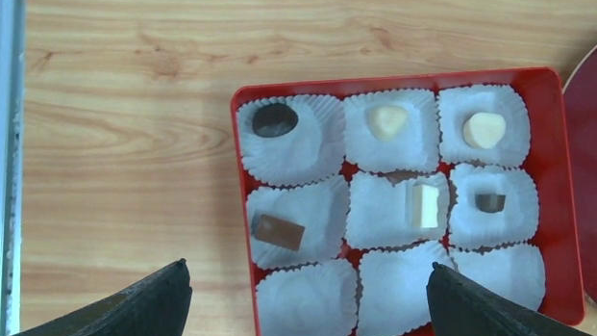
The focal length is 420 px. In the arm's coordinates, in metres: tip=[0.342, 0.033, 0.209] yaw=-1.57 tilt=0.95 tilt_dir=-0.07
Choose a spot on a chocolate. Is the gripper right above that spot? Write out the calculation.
Chocolate: at (275, 121)
Going straight down, the gripper lands at: (284, 257)
Offset right in the picture ≈ -0.010 m
Offset up in the picture ≈ 0.107 m
Picture right, in the arm's axes = (cos(yaw), sin(yaw)) = (cos(-1.57), sin(-1.57)) = (0.001, -1.000)
Picture up, in the arm's axes = (-sin(yaw), cos(yaw)) = (1.000, 0.001)
Move = offset right × picture right + offset up × picture up = -0.010 × (0.001, -1.000) + 0.107 × (1.000, 0.001) = (0.107, 0.010) m
New position = tip + move = (0.342, 0.033) + (0.107, 0.010) = (0.449, 0.043) m
Length of the move = √(0.107² + 0.010²) = 0.107 m
Lined up (within 0.02 m)? 0.107 ≥ 0.02, so no
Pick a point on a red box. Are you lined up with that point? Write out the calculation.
Red box: at (534, 83)
Going straight down, the gripper lands at: (284, 257)
Offset right in the picture ≈ 0.199 m
Offset up in the picture ≈ 0.144 m
Picture right, in the arm's axes = (cos(yaw), sin(yaw)) = (cos(-1.57), sin(-1.57)) = (0.001, -1.000)
Picture up, in the arm's axes = (-sin(yaw), cos(yaw)) = (1.000, 0.001)
Move = offset right × picture right + offset up × picture up = 0.199 × (0.001, -1.000) + 0.144 × (1.000, 0.001) = (0.144, -0.199) m
New position = tip + move = (0.342, 0.033) + (0.144, -0.199) = (0.486, -0.166) m
Length of the move = √(0.144² + (-0.199)²) = 0.246 m
Lined up (within 0.02 m)? 0.246 ≥ 0.02, so no
